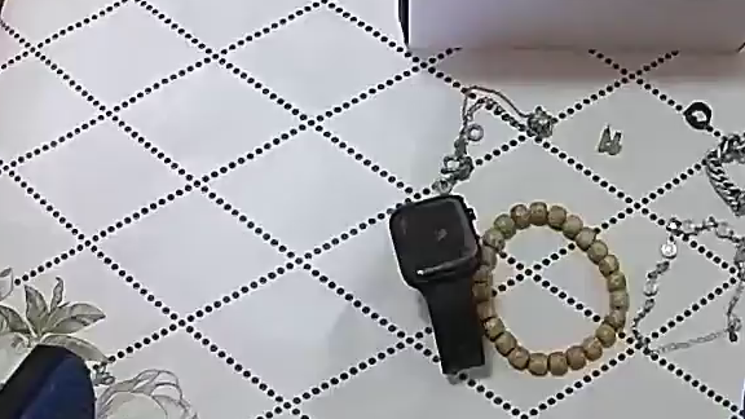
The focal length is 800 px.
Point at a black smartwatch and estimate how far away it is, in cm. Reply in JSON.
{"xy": [436, 261], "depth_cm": 31.5}
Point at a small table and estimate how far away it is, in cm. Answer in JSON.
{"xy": [212, 146], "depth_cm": 38.0}
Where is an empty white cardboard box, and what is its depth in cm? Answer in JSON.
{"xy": [589, 0], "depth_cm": 34.7}
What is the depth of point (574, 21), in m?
0.369
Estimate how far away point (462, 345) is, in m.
0.322
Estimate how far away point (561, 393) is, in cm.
34.2
